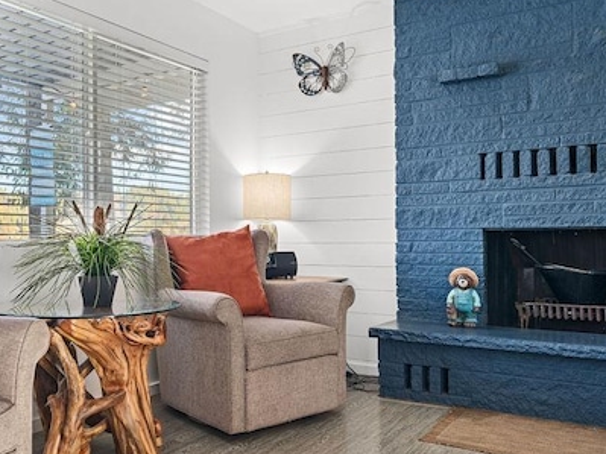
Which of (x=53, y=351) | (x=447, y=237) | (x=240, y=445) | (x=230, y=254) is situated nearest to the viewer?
(x=53, y=351)

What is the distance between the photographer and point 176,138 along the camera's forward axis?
12.6 feet

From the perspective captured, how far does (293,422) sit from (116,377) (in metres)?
1.01

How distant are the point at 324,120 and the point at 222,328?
2.04 m

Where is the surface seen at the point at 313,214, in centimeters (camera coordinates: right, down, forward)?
(6, -8, 433)

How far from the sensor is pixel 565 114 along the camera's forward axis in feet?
11.6

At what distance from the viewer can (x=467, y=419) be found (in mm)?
3157

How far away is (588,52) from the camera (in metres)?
3.50

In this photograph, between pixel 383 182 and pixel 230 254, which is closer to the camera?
pixel 230 254

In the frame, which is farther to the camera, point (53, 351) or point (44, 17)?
point (44, 17)

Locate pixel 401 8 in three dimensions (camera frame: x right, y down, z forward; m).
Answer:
(0.59, -1.33, 3.98)

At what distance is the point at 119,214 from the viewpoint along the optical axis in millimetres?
3400

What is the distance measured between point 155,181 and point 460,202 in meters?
1.78

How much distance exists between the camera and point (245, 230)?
335 centimetres

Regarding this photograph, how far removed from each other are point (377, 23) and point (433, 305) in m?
1.79

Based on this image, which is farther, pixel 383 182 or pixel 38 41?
pixel 383 182

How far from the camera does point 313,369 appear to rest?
9.82 ft

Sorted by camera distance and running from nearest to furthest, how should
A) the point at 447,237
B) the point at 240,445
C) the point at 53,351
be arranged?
the point at 53,351 → the point at 240,445 → the point at 447,237

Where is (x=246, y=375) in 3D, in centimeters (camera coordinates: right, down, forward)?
(-24, 64, 271)

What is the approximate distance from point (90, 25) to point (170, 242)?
1.19 meters

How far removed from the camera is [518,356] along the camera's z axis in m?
3.27

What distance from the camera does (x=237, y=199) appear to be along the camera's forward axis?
14.3ft

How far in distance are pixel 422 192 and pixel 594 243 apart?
95 cm
